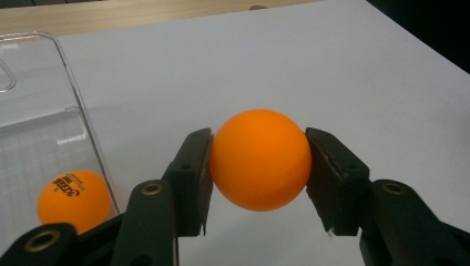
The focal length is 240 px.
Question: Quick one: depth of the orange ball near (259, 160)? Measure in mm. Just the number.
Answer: 70

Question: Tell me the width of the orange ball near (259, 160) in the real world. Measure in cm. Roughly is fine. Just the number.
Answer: 3

